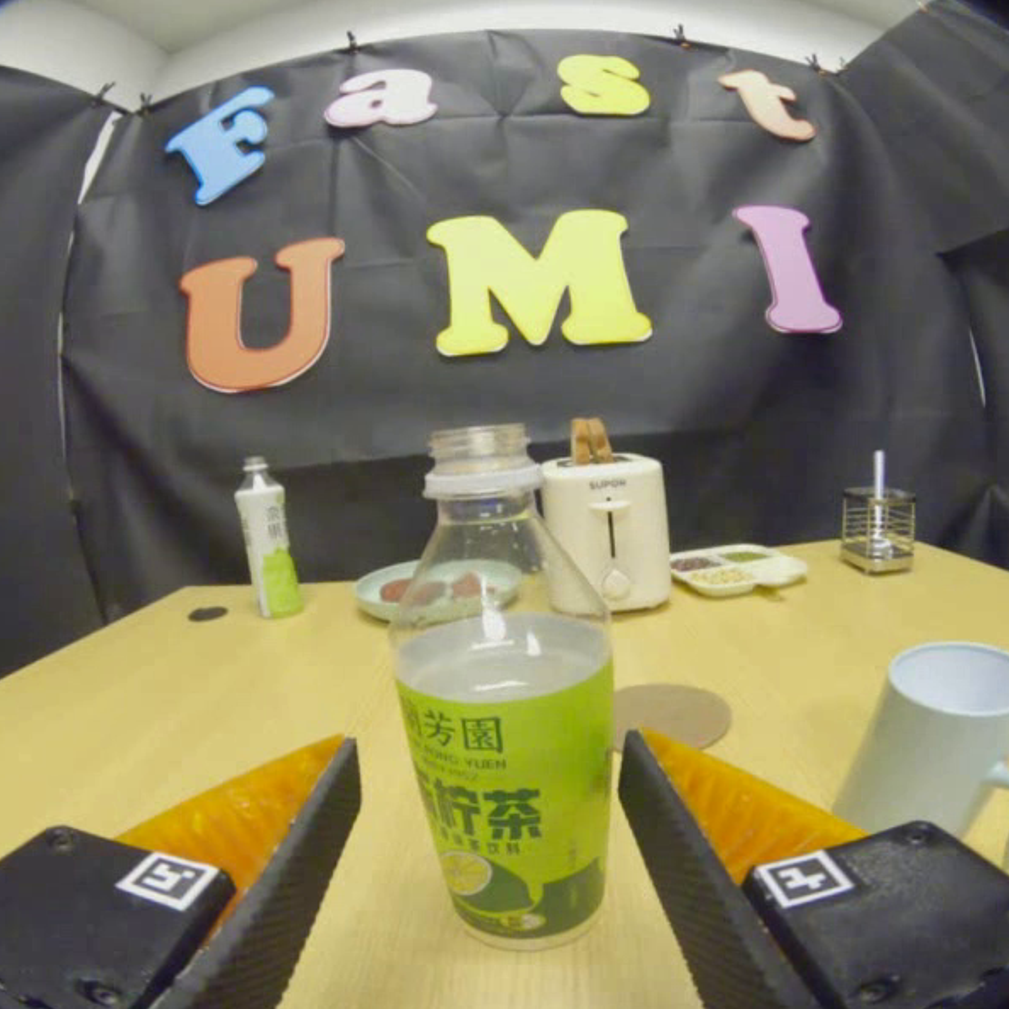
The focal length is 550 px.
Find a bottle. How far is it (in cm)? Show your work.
Location: (500, 624)
Edge pixels: (399, 698), (612, 677)
Size in the image = sqrt((612 - 399)^2 + (698 - 677)^2) = 214 px
Physical size: about 5.7 cm
Depth = focal length * physical size / size in the image = 550 * 5.7 / 214 = 14.6 cm
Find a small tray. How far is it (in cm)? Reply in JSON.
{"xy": [732, 569], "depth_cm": 60.7}
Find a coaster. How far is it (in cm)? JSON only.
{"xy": [673, 709], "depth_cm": 34.4}
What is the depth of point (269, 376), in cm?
82.1
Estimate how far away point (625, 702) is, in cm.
36.3
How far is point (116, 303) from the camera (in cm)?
76.6
